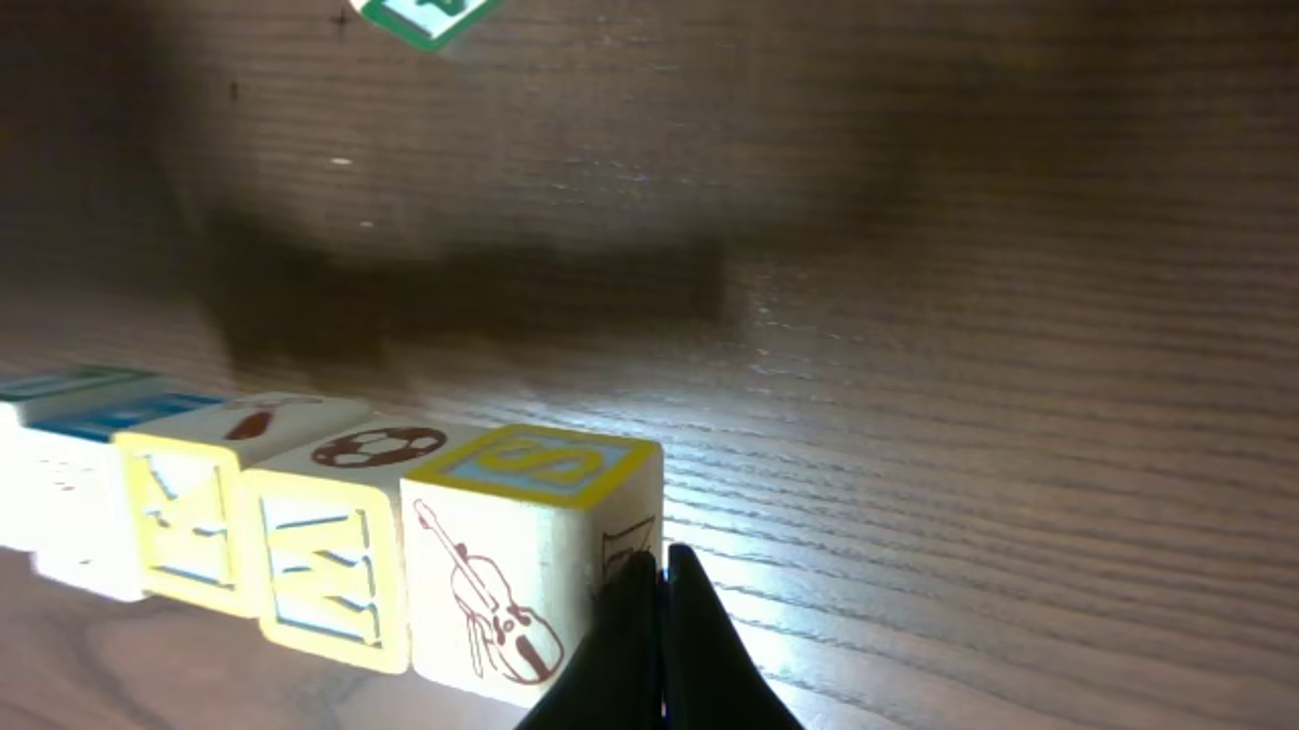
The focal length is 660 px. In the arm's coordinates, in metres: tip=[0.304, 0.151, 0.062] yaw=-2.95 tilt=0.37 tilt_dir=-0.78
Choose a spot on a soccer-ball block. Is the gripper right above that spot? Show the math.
Soccer-ball block: at (327, 487)
Where the gripper would land: (706, 468)
Offset right in the picture: about -0.047 m
Offset up in the picture: about 0.016 m, ignoring height (the point only appears below the landing spot because of the viewpoint)
Picture right, in the arm's axes = (cos(yaw), sin(yaw)) = (cos(-2.95), sin(-2.95)) = (-0.982, -0.190)
Picture up, in the arm's axes = (-sin(yaw), cos(yaw)) = (0.190, -0.982)
Move = offset right * picture right + offset up * picture up = -0.047 * (-0.982, -0.190) + 0.016 * (0.190, -0.982) = (0.049, -0.007) m
New position = tip + move = (0.304, 0.151) + (0.049, -0.007) = (0.353, 0.144) m
Length of the move = sqrt(0.049^2 + (-0.007)^2) = 0.049 m
Lined up (within 0.02 m)? 0.049 >= 0.02, so no
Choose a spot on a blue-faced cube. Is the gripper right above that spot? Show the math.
Blue-faced cube: at (84, 550)
Where the gripper would land: (706, 468)
Offset right in the picture: about -0.112 m
Offset up in the picture: about -0.006 m
Picture right, in the arm's axes = (cos(yaw), sin(yaw)) = (cos(-2.95), sin(-2.95)) = (-0.982, -0.190)
Picture up, in the arm's axes = (-sin(yaw), cos(yaw)) = (0.190, -0.982)
Move = offset right * picture right + offset up * picture up = -0.112 * (-0.982, -0.190) + (-0.006) * (0.190, -0.982) = (0.109, 0.027) m
New position = tip + move = (0.304, 0.151) + (0.109, 0.027) = (0.413, 0.178) m
Length of the move = sqrt(0.109^2 + 0.027^2) = 0.112 m
Lined up (within 0.02 m)? 0.112 >= 0.02, so no
